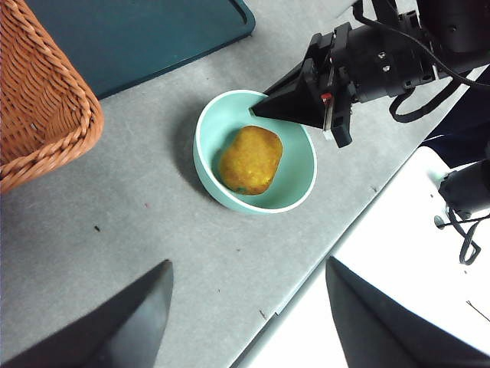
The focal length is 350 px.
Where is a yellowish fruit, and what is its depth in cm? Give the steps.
Pixel: (251, 159)
Edges: (225, 148), (275, 172)
Span in the image = √((275 − 225)² + (172 − 148)²) = 55 px
Real span ≈ 5.1 cm
Distance from the camera = focal length × real span ÷ span in the image = 350 × 5.1 ÷ 55 = 32.5 cm
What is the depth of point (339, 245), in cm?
37.6
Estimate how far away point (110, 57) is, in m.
0.333
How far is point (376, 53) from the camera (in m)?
0.273
